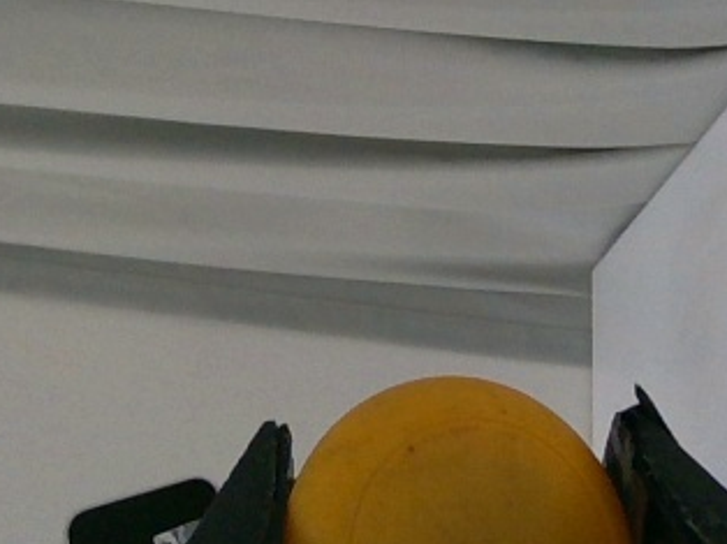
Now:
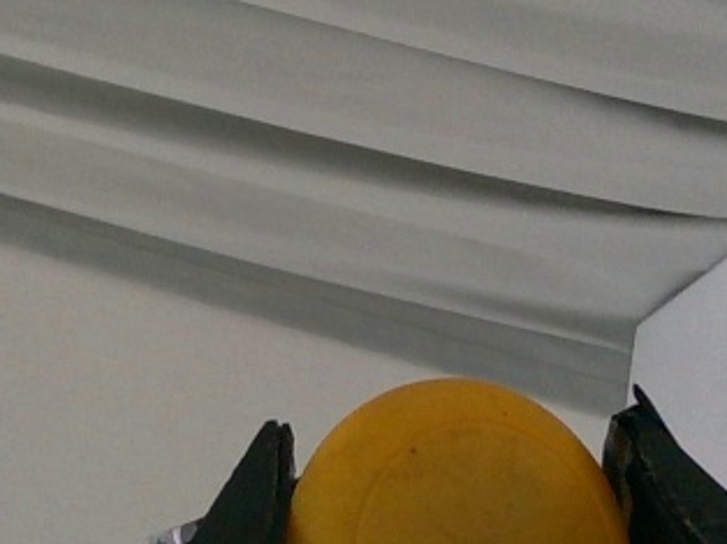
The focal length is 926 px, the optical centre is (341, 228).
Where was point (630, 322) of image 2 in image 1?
[584, 267]
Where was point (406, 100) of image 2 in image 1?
[300, 74]
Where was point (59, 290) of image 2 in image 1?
[9, 320]
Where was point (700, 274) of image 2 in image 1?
[641, 206]
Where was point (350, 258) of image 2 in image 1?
[293, 243]
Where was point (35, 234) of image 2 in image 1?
out of view
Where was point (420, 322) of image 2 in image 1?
[377, 298]
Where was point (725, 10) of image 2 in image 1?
out of view
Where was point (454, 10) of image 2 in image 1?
out of view
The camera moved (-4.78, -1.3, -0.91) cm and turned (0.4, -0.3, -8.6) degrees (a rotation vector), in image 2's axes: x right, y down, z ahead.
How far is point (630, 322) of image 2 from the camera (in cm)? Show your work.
In image 1: (584, 267)
Lens distortion: small
With the camera's turn undone = (584, 267) rotated by (-0.4, 0.3, 8.6) degrees = (580, 310)
Shift in x = 580 - 630 = -50 px
Pixels from centre = 580 - 341 = 239 px
Depth = (focal length * move right - pixels from centre * move ahead) / shift = (926 * (-4.78) - 239 * (-0.91)) / (-50) = (-4426.28 - (-217.49)) / (-50) = -4208.79 / (-50) = 84.2 cm
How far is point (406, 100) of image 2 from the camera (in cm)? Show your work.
In image 1: (300, 74)
Lens distortion: small
With the camera's turn undone = (300, 74) rotated by (-0.4, 0.3, 8.6) degrees = (328, 77)
Shift in x = 328 - 406 = -78 px
Pixels from centre = 328 - 341 = -13 px
Depth = (focal length * move right - pixels from centre * move ahead) / shift = (926 * (-4.78) - (-13) * (-0.91)) / (-78) = (-4426.28 - 11.83) / (-78) = -4438.11 / (-78) = 56.9 cm
